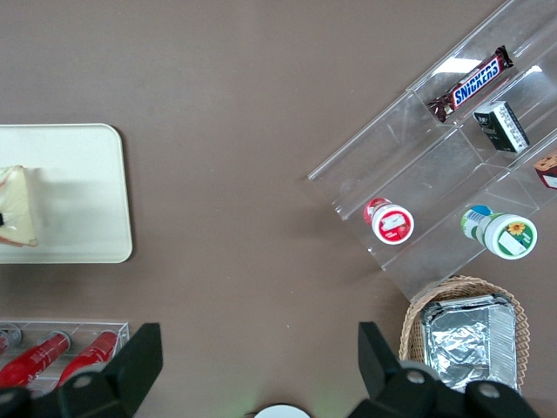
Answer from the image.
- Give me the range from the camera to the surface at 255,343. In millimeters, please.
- 670 mm
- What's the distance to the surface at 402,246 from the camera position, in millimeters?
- 586 mm
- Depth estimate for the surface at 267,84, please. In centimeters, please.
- 57.0 cm
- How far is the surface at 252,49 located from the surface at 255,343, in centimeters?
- 53.2 cm
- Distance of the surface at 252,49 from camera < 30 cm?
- no
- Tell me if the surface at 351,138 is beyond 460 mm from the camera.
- yes
